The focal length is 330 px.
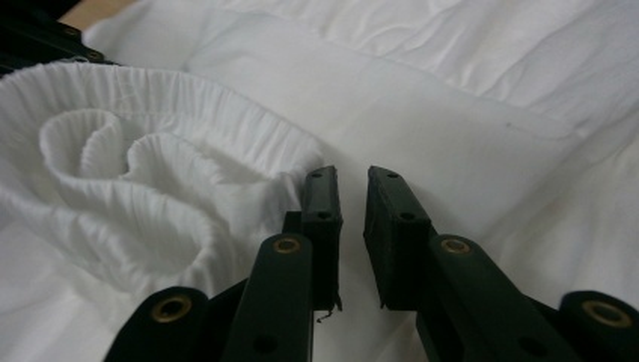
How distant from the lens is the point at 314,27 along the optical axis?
0.231 meters

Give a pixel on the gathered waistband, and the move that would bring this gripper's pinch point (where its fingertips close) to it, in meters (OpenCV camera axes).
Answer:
(151, 174), offset (-0.095, -0.010, 0.056)

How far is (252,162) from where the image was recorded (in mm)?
168

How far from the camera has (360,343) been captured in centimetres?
10.3

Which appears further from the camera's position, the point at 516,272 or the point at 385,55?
the point at 385,55

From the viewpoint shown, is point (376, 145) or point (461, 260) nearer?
point (461, 260)

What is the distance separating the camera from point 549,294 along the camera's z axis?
0.316 feet

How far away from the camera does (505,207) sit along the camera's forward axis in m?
0.117

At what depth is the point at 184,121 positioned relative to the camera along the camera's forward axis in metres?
0.185

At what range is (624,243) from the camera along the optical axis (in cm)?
11.3

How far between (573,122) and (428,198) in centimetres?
7.5

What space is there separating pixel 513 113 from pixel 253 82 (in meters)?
0.158

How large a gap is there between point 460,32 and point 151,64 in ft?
0.834

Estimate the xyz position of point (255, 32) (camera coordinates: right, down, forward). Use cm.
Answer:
(-4.9, -11.4, 25.2)

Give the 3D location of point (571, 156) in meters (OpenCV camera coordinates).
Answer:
(0.105, -0.010, 0.135)

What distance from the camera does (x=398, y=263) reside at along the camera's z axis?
75 millimetres

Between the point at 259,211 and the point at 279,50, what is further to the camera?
the point at 279,50

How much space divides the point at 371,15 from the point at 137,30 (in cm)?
24.4
